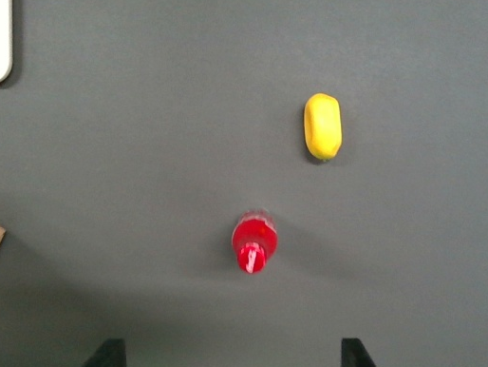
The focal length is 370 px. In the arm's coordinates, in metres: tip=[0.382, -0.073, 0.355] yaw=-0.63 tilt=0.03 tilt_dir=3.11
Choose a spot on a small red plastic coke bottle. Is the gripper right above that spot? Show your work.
Small red plastic coke bottle: at (254, 234)
Going straight down, the gripper lands at: (247, 249)
Offset right in the picture ≈ 0.006 m
Offset up in the picture ≈ 0.007 m
Picture right, in the arm's axes = (cos(yaw), sin(yaw)) = (cos(-0.63), sin(-0.63)) = (0.808, -0.589)
Picture up, in the arm's axes = (-sin(yaw), cos(yaw)) = (0.589, 0.808)
Move = offset right × picture right + offset up × picture up = 0.006 × (0.808, -0.589) + 0.007 × (0.589, 0.808) = (0.009, 0.002) m
Goal = tip + move = (0.382, -0.073) + (0.009, 0.002) = (0.391, -0.071) m
Distance to move = √(0.009² + 0.002²) = 0.009 m
Lined up (within 0.02 m)? 0.009 < 0.02, so yes
